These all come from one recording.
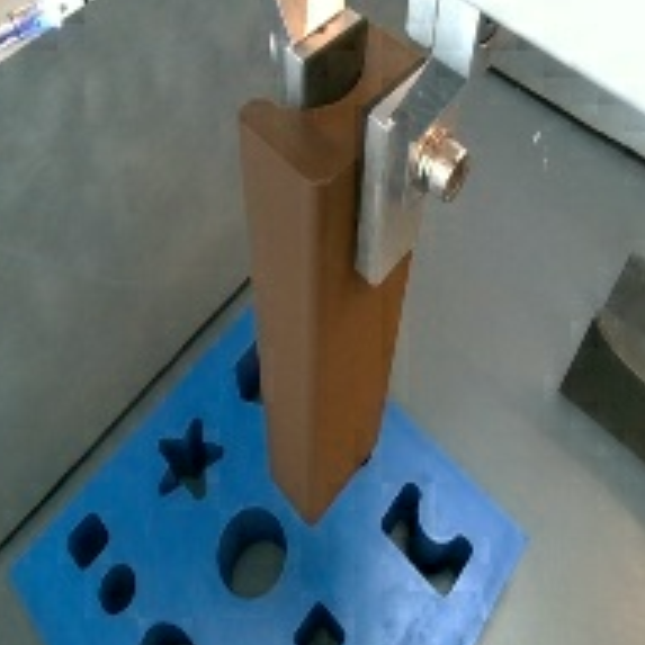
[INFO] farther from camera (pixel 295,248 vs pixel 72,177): pixel 72,177
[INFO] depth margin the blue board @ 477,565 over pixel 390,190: 0.192 m
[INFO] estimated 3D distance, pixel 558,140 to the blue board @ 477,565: 0.379 m
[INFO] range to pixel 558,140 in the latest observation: 0.553 m
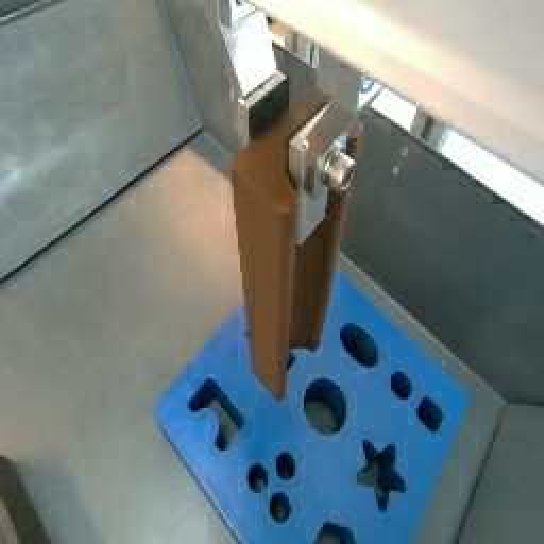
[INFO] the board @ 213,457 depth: 0.302 m
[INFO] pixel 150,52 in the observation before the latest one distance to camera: 0.383 m
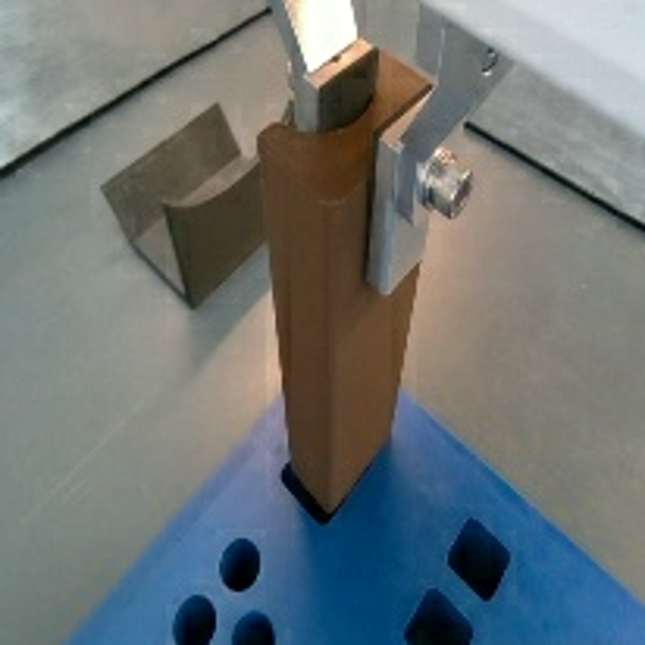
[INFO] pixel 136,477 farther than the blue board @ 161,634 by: 0.092 m
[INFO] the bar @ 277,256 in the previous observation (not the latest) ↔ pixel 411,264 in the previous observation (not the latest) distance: 0.329 m
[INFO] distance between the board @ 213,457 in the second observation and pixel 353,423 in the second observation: 0.136 m
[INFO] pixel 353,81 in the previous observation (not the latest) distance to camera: 0.100 m
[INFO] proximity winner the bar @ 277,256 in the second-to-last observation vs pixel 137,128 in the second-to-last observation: the bar @ 277,256 in the second-to-last observation
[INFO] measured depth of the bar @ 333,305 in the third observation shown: 0.144 m
